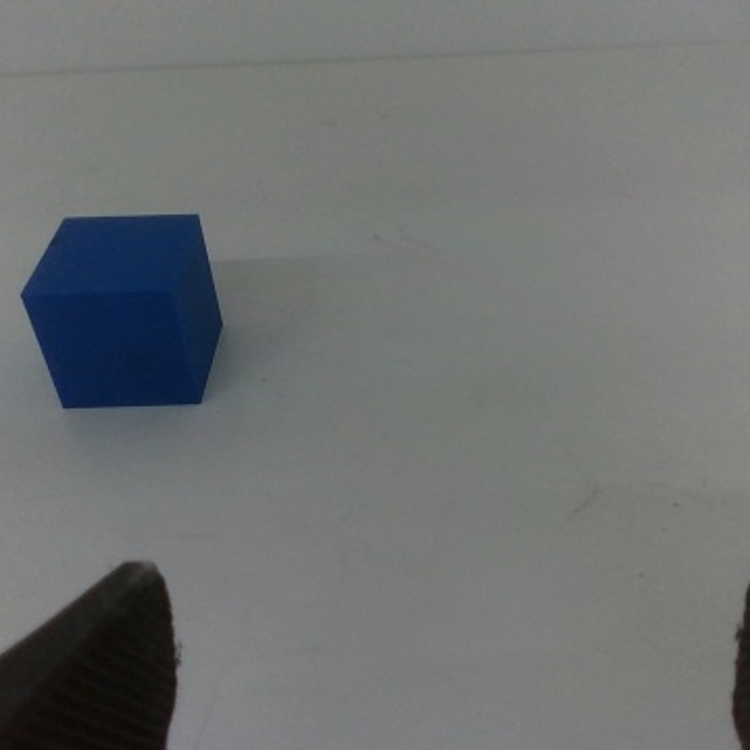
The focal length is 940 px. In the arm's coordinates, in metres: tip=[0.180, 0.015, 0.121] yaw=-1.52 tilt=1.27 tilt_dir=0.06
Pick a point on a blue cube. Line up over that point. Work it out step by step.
Blue cube: at (126, 309)
Where the gripper would land: below the picture
Gap right in the picture ≈ -0.105 m
Gap up in the picture ≈ 0.192 m
Picture right, in the arm's axes = (cos(yaw), sin(yaw)) = (cos(-1.52), sin(-1.52)) = (0.051, -0.999)
Picture up, in the arm's axes = (-sin(yaw), cos(yaw)) = (0.999, 0.051)
Move = gap right · picture right + gap up · picture up = -0.105 · (0.051, -0.999) + 0.192 · (0.999, 0.051) = (0.186, 0.115) m
Target = tip + move = (0.180, 0.015) + (0.186, 0.115) = (0.366, 0.130) m
Length of the move = √(0.186² + 0.115²) = 0.219 m
Already lined up (within 0.02 m)? 0.219 ≥ 0.02, so no
